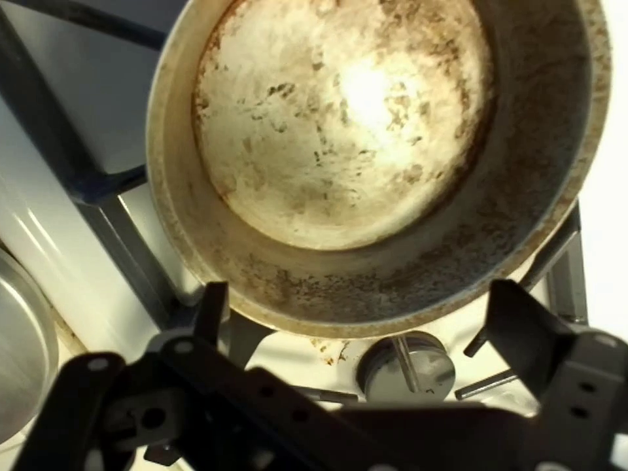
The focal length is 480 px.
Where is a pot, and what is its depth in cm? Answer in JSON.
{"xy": [340, 195], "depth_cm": 23.6}
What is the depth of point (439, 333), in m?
0.341
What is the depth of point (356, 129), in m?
0.222
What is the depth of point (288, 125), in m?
0.219
